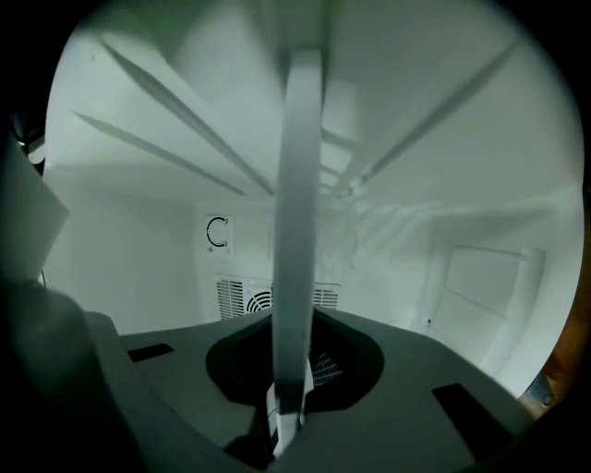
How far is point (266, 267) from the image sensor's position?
0.644 feet

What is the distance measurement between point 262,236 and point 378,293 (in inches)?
7.80

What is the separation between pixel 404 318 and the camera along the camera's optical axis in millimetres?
189

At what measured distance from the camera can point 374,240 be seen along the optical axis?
191 millimetres

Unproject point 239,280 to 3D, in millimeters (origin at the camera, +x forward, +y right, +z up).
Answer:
(201, -89, -69)

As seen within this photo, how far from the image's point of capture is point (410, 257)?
187 millimetres

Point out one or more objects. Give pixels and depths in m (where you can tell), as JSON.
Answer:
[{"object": "shelf", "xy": [298, 203]}, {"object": "dial", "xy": [218, 233], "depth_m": 0.200}]

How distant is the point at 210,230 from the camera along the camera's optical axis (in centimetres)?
20.1

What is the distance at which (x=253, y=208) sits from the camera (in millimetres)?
195

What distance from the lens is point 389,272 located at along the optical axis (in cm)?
19.1

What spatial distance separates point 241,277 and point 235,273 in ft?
0.040

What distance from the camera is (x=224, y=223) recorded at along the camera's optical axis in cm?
19.8

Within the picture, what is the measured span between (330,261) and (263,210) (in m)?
0.121

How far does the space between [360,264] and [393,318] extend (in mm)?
123

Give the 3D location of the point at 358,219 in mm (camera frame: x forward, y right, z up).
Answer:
(189, 88, 23)
